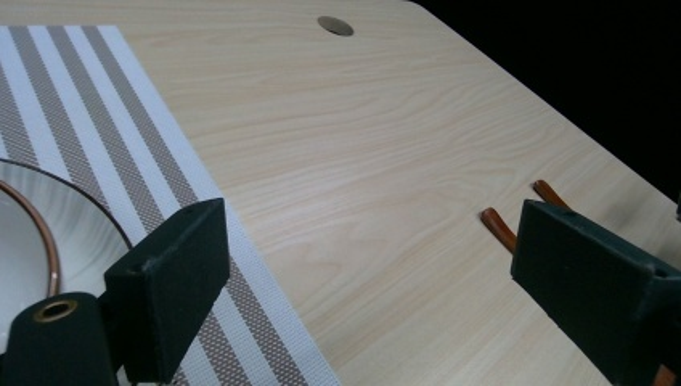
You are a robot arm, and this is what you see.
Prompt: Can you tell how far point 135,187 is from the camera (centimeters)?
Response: 20.8 centimeters

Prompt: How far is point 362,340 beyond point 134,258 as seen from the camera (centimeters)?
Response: 12.8 centimeters

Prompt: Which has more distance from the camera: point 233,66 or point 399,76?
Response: Point 399,76

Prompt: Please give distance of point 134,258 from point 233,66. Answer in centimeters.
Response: 29.2 centimeters

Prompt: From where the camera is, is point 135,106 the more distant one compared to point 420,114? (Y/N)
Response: N

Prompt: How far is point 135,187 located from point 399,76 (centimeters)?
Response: 31.1 centimeters

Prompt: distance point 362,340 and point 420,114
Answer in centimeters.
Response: 25.4 centimeters

